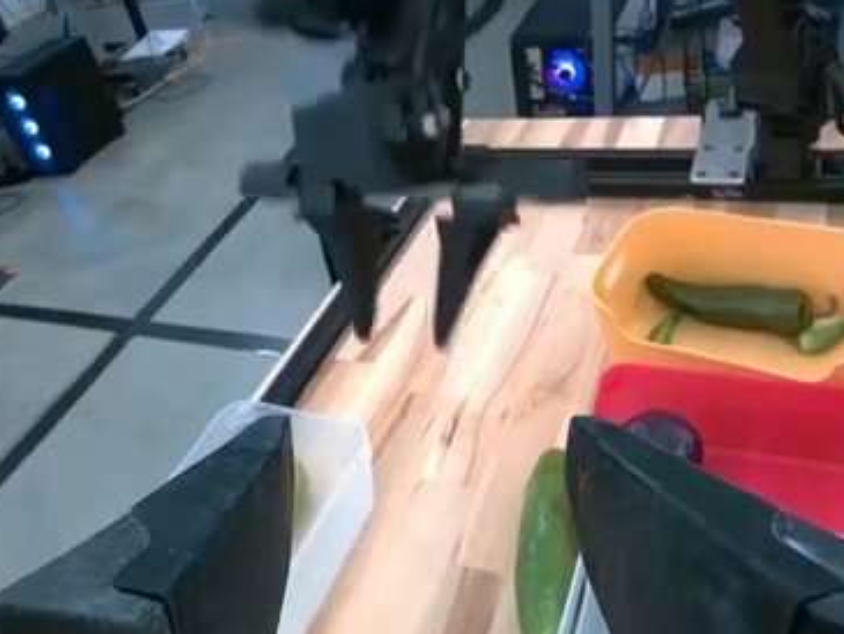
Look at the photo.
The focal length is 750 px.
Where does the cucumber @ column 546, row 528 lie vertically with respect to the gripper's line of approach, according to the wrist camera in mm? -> down by 218
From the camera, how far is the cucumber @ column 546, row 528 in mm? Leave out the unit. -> 459
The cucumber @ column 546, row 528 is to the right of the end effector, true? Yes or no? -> Yes
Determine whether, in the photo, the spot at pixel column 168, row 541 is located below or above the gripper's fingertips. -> Below
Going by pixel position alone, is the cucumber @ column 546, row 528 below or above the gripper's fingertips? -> Below
